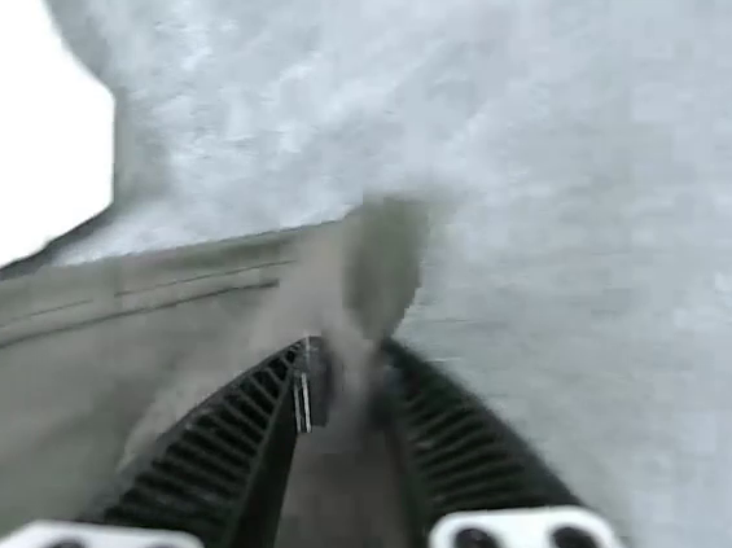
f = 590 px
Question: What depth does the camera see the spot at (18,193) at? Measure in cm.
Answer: 17.2 centimeters

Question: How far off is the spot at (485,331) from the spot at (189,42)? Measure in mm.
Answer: 134 millimeters

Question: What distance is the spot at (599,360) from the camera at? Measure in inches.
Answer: 8.7 inches

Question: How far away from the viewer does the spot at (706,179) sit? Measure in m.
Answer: 0.208 meters

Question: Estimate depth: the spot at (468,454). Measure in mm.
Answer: 93 millimeters

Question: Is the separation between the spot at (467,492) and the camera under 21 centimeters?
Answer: yes

